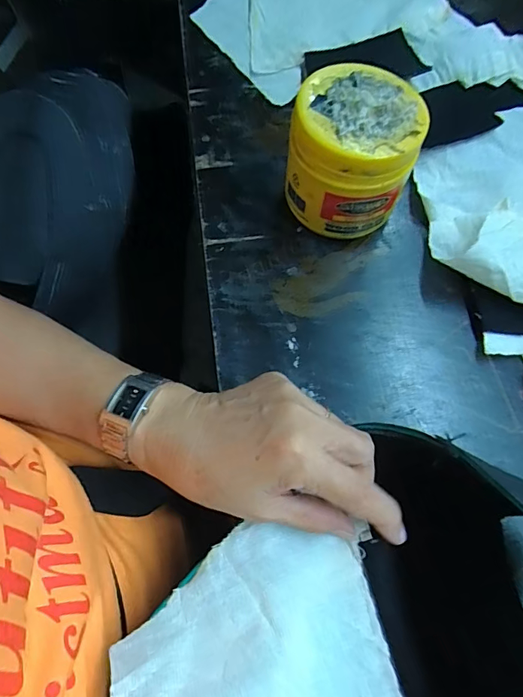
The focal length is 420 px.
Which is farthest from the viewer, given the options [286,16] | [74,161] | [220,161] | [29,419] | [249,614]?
[74,161]

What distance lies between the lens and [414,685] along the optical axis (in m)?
0.270

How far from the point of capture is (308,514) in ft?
0.786

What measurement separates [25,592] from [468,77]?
51.8 cm

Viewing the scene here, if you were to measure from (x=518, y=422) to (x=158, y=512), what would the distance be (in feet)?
0.905

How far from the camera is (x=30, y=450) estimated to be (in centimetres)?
25.9

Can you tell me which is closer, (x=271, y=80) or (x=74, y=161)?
(x=271, y=80)

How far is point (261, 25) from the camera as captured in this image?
43.6 centimetres

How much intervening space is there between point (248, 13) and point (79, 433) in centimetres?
44.9

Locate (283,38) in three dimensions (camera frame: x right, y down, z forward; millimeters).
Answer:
(22, -313, 427)

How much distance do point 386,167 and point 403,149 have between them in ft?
0.046

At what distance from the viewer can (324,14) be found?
42.4cm

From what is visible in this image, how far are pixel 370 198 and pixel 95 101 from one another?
52.9cm

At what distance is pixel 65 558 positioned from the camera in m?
0.231

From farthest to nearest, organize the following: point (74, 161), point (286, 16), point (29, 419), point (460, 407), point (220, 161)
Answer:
point (74, 161) → point (286, 16) → point (220, 161) → point (460, 407) → point (29, 419)

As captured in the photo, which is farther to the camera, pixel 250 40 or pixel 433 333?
pixel 250 40

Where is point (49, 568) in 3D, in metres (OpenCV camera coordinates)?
(-0.112, 0.117, 0.224)

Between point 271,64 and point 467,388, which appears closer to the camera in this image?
point 467,388

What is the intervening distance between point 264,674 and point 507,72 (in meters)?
0.513

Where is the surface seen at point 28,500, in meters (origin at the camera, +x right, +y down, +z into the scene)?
(-0.117, 0.076, 0.212)

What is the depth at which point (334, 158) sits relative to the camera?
0.279 meters

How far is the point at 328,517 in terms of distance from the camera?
24.4 centimetres

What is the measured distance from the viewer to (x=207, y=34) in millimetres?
445
